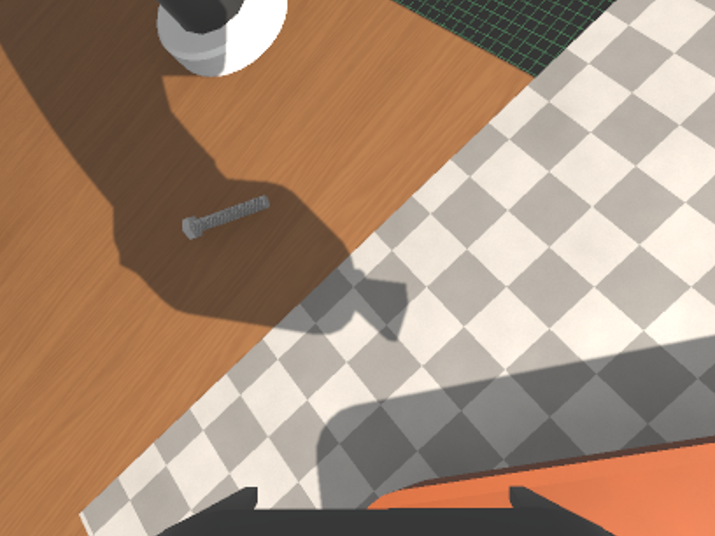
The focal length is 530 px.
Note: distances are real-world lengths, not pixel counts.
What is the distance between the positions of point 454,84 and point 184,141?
0.179m

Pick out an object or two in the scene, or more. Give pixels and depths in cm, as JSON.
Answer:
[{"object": "bolt", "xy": [223, 216], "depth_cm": 31.9}]

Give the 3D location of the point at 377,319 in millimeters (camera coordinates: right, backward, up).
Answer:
(11, -277, -27)

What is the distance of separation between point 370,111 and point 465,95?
5.6 cm

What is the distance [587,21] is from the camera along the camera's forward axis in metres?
1.100

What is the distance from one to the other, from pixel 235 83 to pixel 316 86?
0.198 feet

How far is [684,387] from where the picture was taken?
0.719ft

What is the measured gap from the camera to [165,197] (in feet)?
1.153

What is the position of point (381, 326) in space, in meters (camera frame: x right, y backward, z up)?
(0.012, -0.275, -0.030)

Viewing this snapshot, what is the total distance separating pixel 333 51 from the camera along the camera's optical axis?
0.336 meters

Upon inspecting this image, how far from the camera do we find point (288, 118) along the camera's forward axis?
334 mm

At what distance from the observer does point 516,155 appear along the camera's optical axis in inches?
10.81

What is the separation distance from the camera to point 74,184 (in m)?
0.384

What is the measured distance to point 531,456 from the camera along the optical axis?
233 mm

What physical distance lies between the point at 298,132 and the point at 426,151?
8.3 cm
